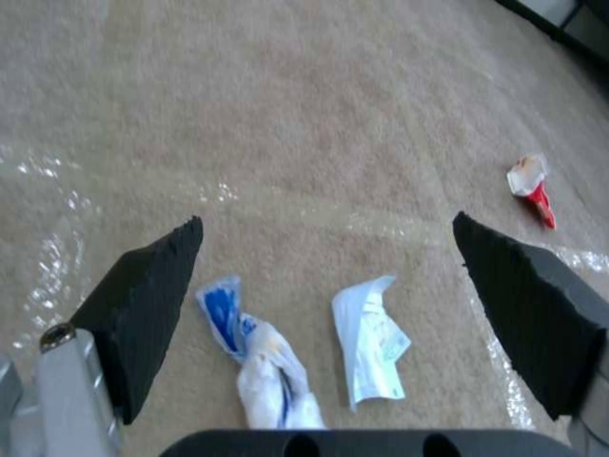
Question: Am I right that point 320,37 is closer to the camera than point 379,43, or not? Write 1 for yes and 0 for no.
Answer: 1

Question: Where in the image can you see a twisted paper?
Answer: 270,364

